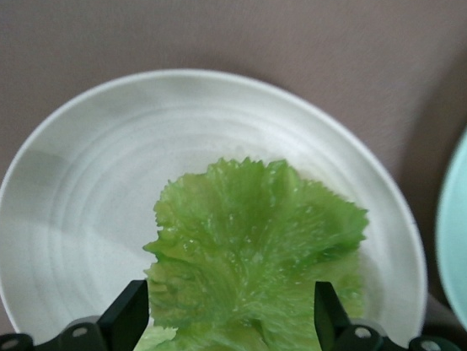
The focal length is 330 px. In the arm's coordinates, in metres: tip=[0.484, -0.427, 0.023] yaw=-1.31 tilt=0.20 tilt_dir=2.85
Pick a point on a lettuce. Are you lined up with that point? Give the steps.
Lettuce: pixel (253, 265)
Where the gripper would land: (230, 303)
Gap right in the image ≈ 0.012 m
Gap up in the image ≈ 0.024 m
Image right, in the arm's axes = (cos(yaw), sin(yaw)) = (cos(-1.31), sin(-1.31)) = (0.258, -0.966)
Image up, in the arm's axes = (-sin(yaw), cos(yaw)) = (0.966, 0.258)
Move = gap right × image right + gap up × image up = 0.012 × (0.258, -0.966) + 0.024 × (0.966, 0.258) = (0.026, -0.005) m
Target = tip + move = (0.484, -0.427) + (0.026, -0.005) = (0.510, -0.432) m
Length of the move = √(0.026² + (-0.005)²) = 0.026 m
Lined up (within 0.02 m)? 0.026 ≥ 0.02, so no
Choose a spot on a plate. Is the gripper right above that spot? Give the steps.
Plate: pixel (71, 186)
Where the gripper would land: (230, 303)
Gap right in the image ≈ -0.088 m
Gap up in the image ≈ 0.055 m
Image right, in the arm's axes = (cos(yaw), sin(yaw)) = (cos(-1.31), sin(-1.31)) = (0.258, -0.966)
Image up, in the arm's axes = (-sin(yaw), cos(yaw)) = (0.966, 0.258)
Move = gap right × image right + gap up × image up = -0.088 × (0.258, -0.966) + 0.055 × (0.966, 0.258) = (0.030, 0.099) m
Target = tip + move = (0.484, -0.427) + (0.030, 0.099) = (0.514, -0.328) m
Length of the move = √(0.030² + 0.099²) = 0.103 m
Lined up (within 0.02 m)? 0.103 ≥ 0.02, so no
